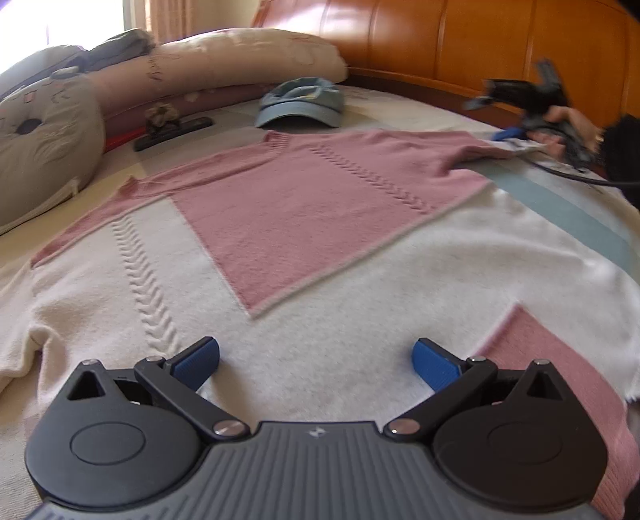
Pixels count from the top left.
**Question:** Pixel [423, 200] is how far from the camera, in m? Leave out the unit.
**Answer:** 0.257

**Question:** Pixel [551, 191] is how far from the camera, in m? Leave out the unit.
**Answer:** 0.306

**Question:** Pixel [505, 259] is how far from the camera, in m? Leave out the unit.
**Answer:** 0.200

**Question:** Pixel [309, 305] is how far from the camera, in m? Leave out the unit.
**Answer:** 0.171

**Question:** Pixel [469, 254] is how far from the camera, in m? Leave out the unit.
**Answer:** 0.202

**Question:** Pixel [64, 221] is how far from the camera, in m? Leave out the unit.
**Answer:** 0.270

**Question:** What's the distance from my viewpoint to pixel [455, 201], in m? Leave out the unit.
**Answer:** 0.256

